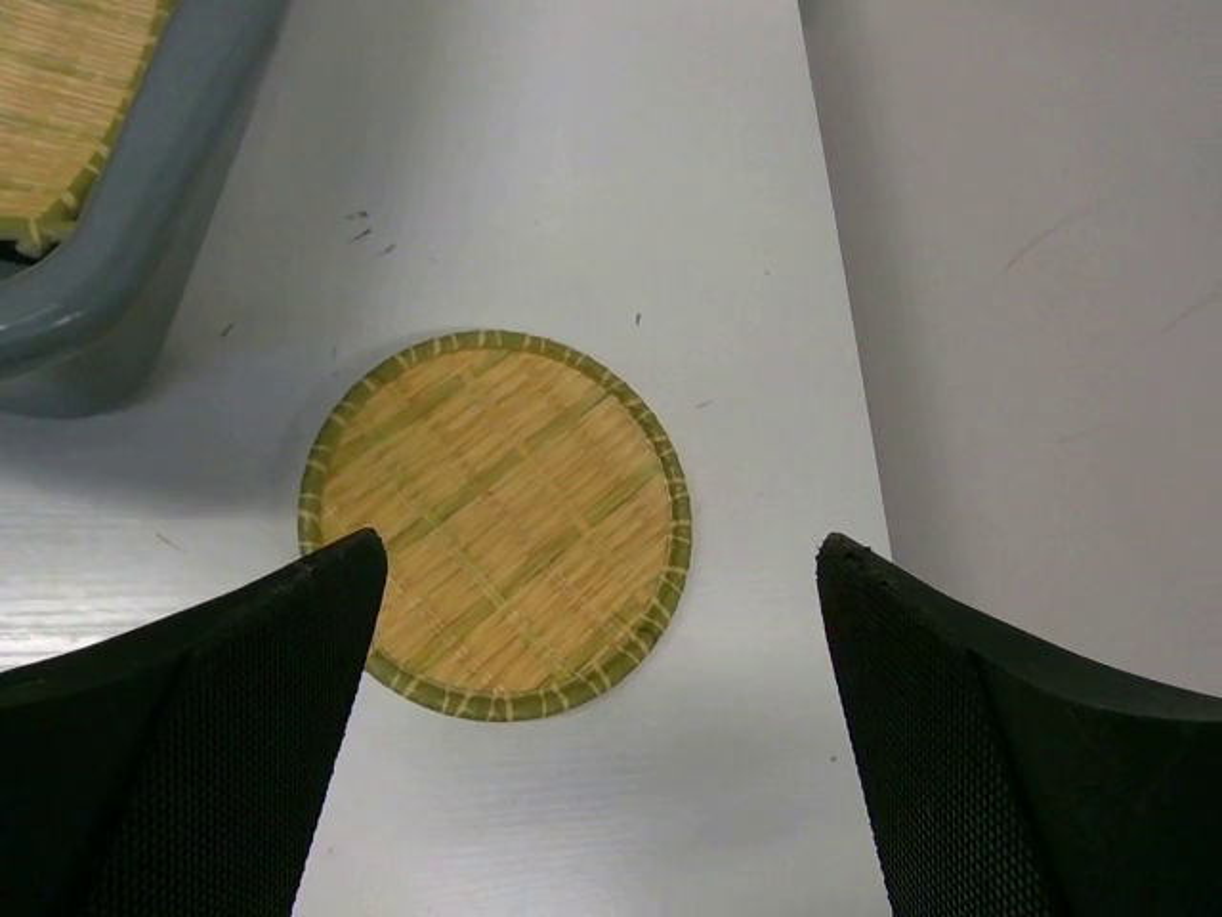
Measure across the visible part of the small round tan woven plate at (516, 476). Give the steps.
True size ≈ 17.5 cm
Edge pixels: (406, 351), (596, 693)
Size in the image = √((596 − 406)² + (693 − 351)²) = 391 px
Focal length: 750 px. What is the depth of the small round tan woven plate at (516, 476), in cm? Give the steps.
Distance from the camera = focal length × true size / size in the image = 750 × 17.5 / 391 = 33.6 cm
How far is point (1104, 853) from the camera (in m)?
0.06
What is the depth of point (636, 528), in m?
0.36
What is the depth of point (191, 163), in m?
0.21
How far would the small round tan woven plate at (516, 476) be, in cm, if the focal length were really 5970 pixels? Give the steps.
Distance from the camera = focal length × true size / size in the image = 5970 × 17.5 / 391 = 267.2 cm
